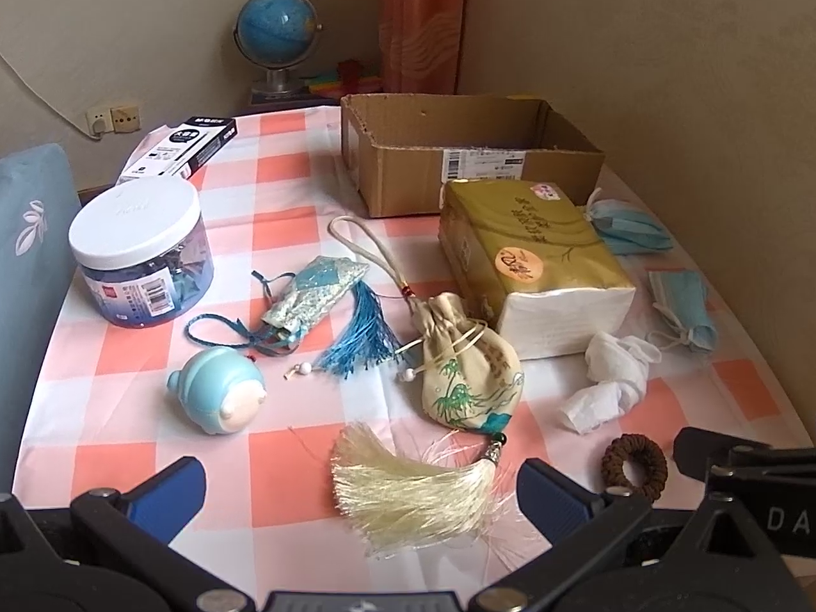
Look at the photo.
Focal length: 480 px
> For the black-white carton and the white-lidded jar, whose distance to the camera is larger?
The black-white carton
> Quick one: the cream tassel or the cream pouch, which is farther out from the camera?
The cream pouch
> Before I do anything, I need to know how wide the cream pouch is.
5.9 centimetres
